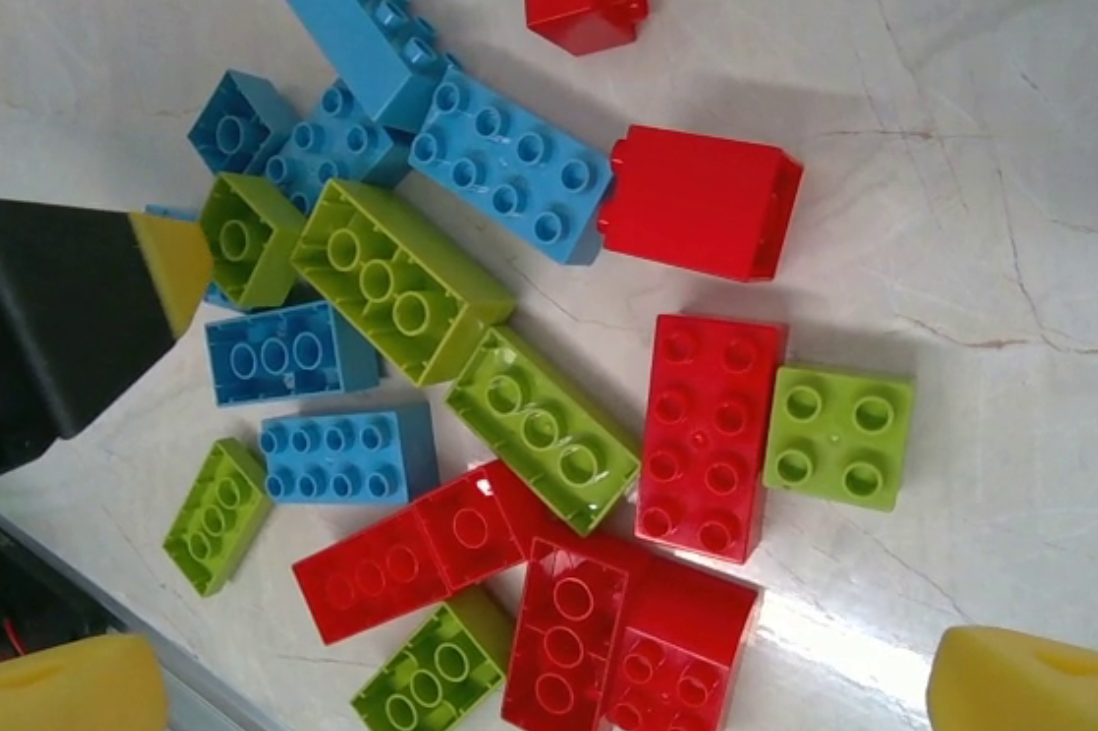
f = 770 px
### From the camera's angle, does the blue brick at (486,150) head right if it's pushed away from the blue lego at (301,348)?
Yes

### In a mirror-image copy of this photo, is the blue brick at (486,150) to the right or left of the lime green brick at (839,421)?
Right

### Which is horizontally closer to the left edge of the image, the blue lego at (301,348) or the lime green brick at (839,421)?
The blue lego

